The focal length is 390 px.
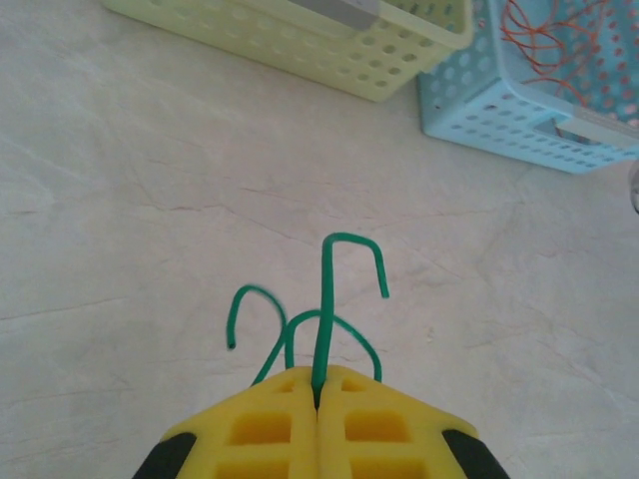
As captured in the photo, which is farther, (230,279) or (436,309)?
(436,309)

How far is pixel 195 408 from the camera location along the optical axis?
0.647 feet

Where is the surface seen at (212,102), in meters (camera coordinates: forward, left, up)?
(0.239, 0.062, 0.085)

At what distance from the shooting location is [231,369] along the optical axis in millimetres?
209

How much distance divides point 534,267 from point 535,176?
0.088 metres

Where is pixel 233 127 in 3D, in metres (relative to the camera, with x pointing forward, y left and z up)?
(0.241, 0.050, 0.070)

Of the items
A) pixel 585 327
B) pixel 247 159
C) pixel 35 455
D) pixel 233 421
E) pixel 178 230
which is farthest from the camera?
pixel 585 327

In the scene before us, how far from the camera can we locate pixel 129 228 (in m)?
0.203

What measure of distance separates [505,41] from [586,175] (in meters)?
0.155

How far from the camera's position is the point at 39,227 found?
0.612ft

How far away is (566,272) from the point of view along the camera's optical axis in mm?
343

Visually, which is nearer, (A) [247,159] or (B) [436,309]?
(A) [247,159]

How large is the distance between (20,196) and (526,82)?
414 millimetres

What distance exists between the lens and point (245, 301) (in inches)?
8.66

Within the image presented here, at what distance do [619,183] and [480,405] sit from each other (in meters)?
0.306

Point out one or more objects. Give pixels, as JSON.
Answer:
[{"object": "green cable", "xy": [324, 289]}]

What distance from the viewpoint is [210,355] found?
0.675 ft

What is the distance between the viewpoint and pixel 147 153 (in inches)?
8.50
